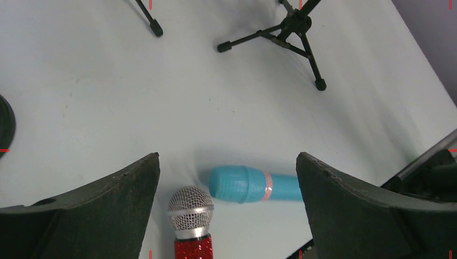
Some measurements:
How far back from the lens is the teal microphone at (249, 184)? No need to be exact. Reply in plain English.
Looks like 27 centimeters.
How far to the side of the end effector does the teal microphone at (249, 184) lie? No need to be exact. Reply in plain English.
Approximately 2 centimeters right.
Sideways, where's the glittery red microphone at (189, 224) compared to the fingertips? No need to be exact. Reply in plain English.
4 centimeters left, approximately.
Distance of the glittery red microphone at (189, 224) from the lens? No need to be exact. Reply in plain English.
23 centimeters or so.
